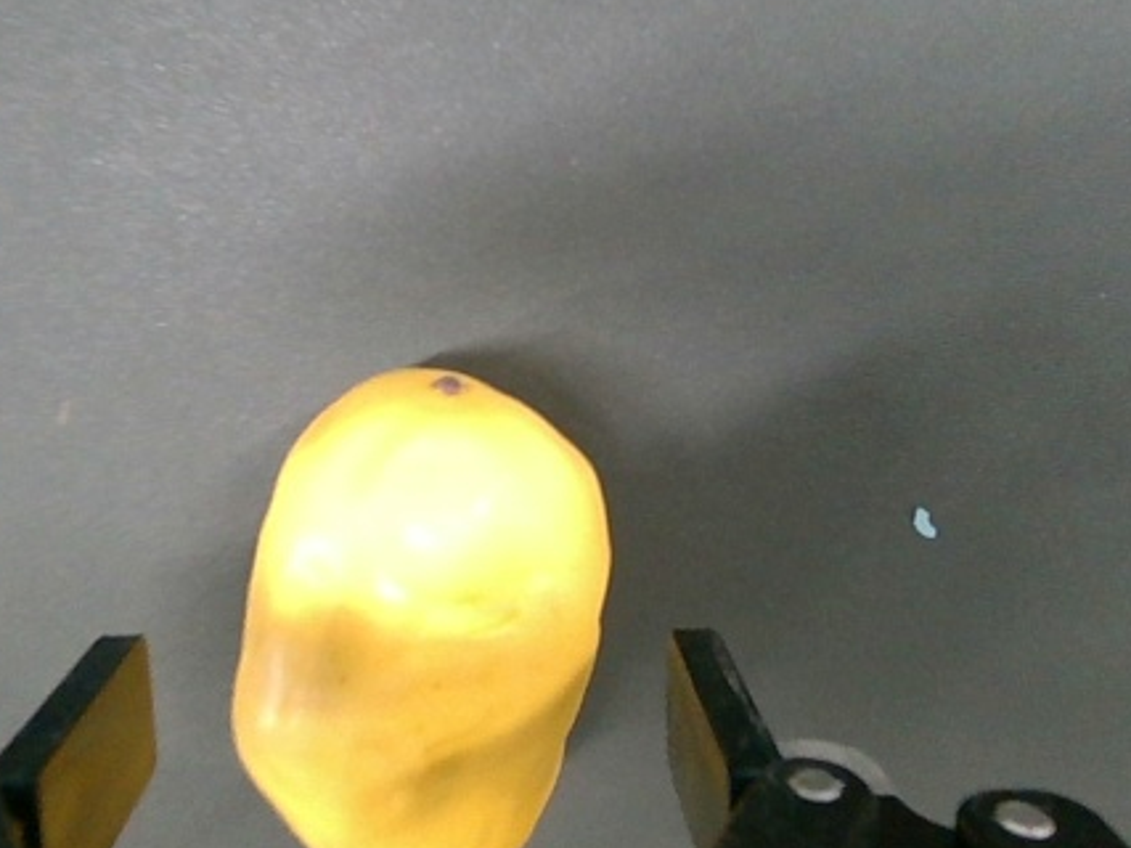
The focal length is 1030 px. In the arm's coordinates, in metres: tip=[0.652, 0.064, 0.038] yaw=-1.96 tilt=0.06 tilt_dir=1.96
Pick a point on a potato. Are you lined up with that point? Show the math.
Potato: at (427, 605)
Where the gripper would land: (412, 712)
Gap right in the image ≈ 0.003 m
Gap up in the image ≈ 0.022 m
Image right, in the arm's axes = (cos(yaw), sin(yaw)) = (cos(-1.96), sin(-1.96)) = (-0.379, -0.925)
Image up, in the arm's axes = (-sin(yaw), cos(yaw)) = (0.925, -0.379)
Move = gap right × image right + gap up × image up = 0.003 × (-0.379, -0.925) + 0.022 × (0.925, -0.379) = (0.019, -0.011) m
Goal = tip + move = (0.652, 0.064) + (0.019, -0.011) = (0.671, 0.053) m
Length of the move = √(0.019² + (-0.011)²) = 0.022 m
Lined up (within 0.02 m)? 0.022 ≥ 0.02, so no
